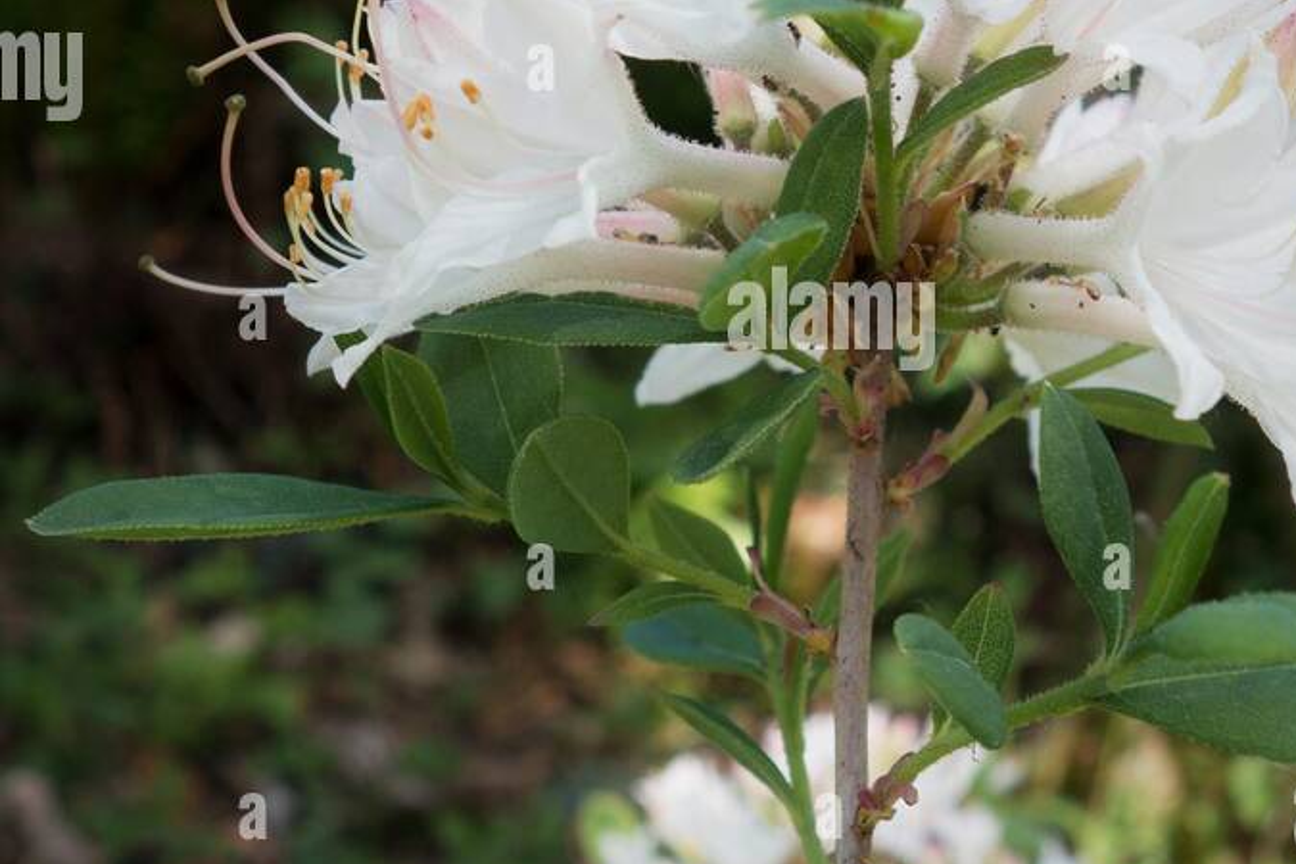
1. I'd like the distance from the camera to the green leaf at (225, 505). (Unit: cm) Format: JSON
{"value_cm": 36.3}
